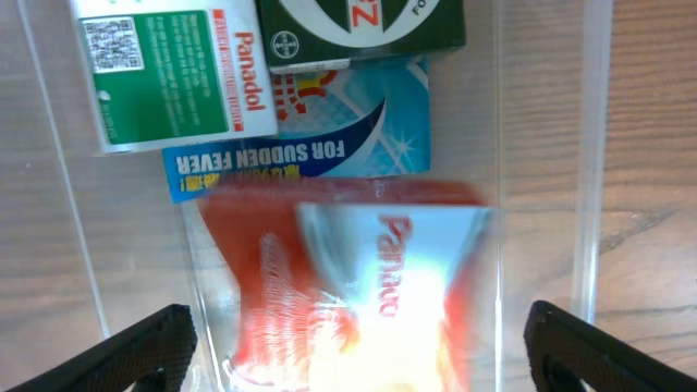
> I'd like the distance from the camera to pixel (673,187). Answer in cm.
19.6
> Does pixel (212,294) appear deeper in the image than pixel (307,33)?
Yes
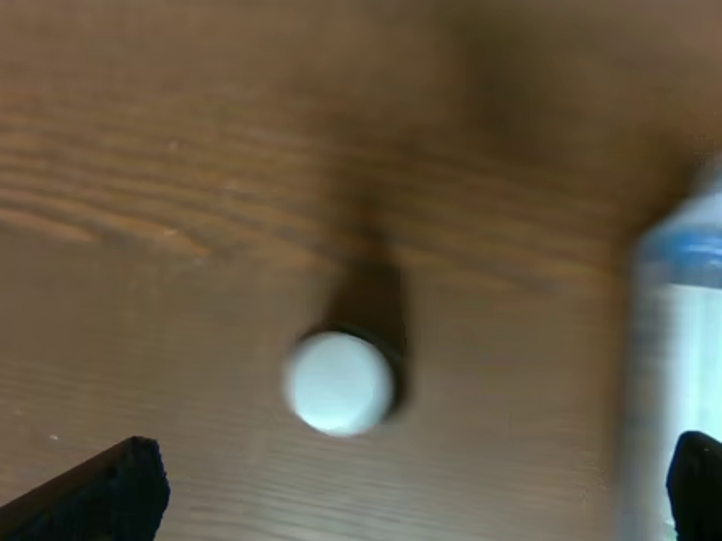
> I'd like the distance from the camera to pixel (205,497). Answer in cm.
27.2
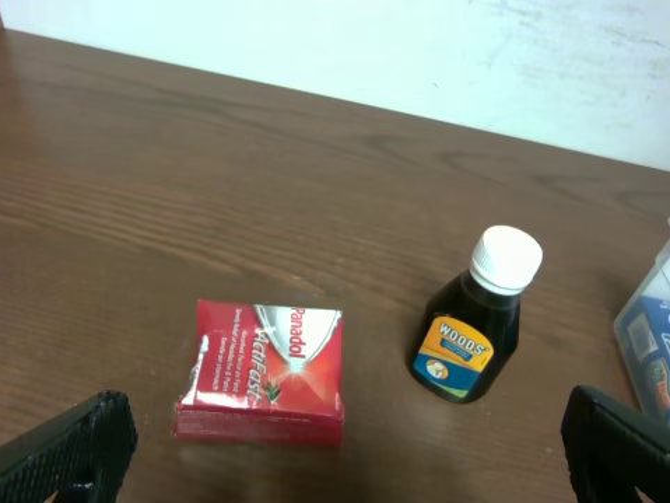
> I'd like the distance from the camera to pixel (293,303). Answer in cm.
32.0
